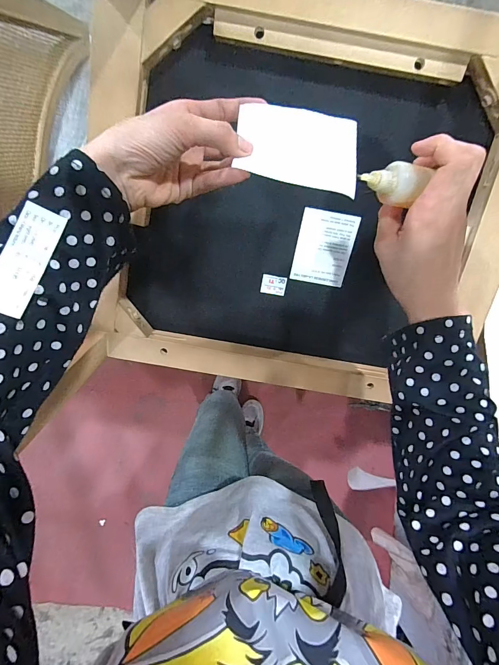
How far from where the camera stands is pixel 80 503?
1212mm

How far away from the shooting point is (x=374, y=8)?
1.025ft

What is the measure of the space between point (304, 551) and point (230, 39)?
0.566 metres

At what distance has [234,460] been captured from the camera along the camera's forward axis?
0.639 meters

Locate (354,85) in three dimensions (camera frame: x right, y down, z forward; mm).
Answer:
(117, -274, 371)

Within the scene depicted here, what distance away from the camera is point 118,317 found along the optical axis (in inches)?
17.69

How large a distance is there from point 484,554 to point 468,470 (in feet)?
0.209

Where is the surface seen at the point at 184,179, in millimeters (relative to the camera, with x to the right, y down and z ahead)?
(-57, -133, 289)

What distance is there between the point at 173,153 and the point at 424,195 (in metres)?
0.198

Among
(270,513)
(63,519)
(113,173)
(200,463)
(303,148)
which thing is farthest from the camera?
(63,519)

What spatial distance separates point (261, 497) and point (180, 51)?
0.546 m

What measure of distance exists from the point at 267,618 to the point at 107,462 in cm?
121.0

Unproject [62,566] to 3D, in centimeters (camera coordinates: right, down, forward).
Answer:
(-64.8, 81.2, 115.4)

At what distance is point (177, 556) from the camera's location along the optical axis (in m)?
0.410

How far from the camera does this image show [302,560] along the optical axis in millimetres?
385

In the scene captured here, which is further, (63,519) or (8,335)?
(63,519)

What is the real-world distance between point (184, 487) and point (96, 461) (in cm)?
84.9

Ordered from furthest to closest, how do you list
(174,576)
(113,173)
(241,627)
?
(174,576) > (113,173) > (241,627)

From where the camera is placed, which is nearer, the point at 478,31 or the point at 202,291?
the point at 478,31

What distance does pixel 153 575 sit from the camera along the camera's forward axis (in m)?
0.425

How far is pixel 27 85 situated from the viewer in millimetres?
487

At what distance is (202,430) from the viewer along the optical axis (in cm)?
68.3
